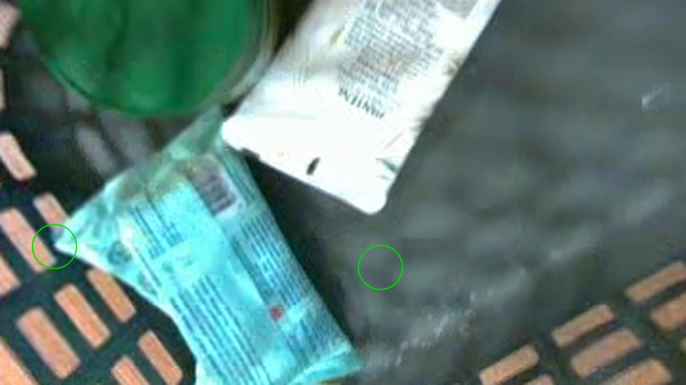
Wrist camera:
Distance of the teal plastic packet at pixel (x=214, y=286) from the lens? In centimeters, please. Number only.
24.0
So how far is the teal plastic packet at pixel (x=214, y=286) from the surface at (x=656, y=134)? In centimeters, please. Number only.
19.6
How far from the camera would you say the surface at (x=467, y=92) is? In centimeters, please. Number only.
26.4
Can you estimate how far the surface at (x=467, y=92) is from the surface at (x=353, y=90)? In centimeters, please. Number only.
5.6
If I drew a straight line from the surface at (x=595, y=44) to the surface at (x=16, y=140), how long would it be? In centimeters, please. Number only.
24.2
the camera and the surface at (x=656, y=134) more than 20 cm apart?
Yes
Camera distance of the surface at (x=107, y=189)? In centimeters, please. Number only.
25.5
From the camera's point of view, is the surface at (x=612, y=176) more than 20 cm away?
Yes
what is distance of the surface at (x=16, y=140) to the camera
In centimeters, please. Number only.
26.0
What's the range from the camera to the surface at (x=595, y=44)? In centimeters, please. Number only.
25.7
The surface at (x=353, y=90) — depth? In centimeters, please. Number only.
23.8
